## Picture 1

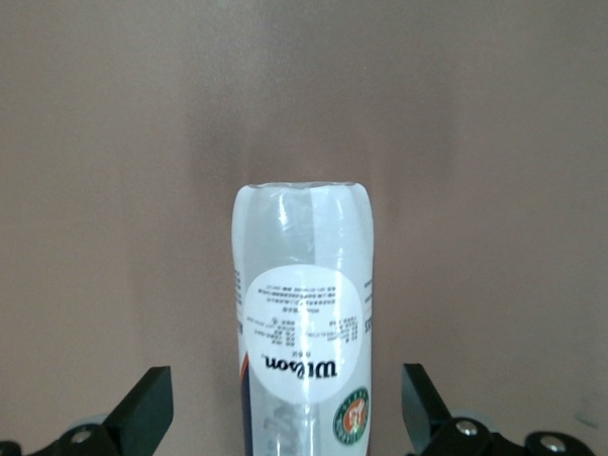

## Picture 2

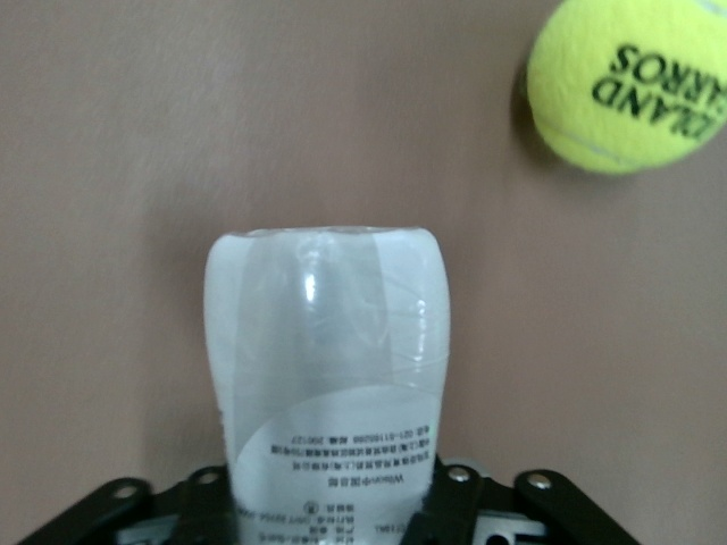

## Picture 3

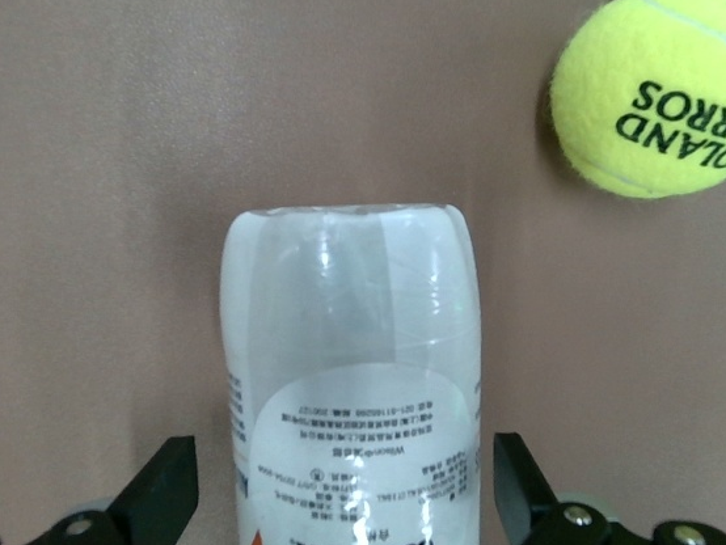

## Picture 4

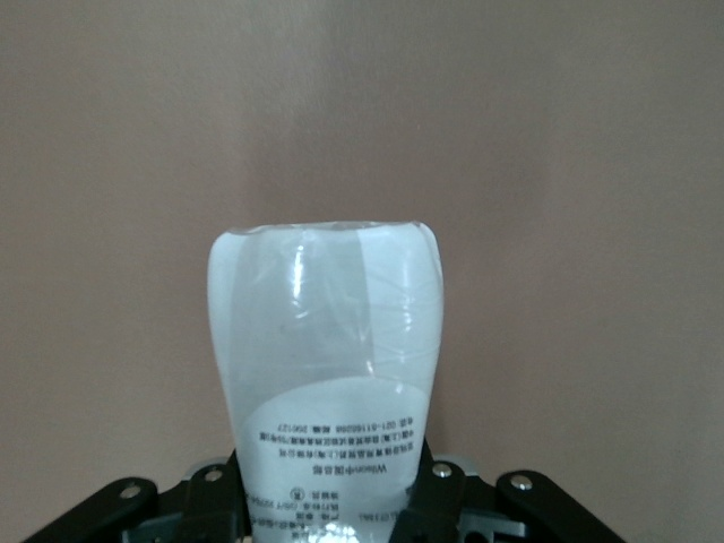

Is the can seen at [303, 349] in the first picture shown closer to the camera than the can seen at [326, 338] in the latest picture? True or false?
false

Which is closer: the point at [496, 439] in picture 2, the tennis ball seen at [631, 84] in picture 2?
tennis ball seen at [631, 84] in picture 2

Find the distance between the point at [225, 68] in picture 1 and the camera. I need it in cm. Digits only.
23.5

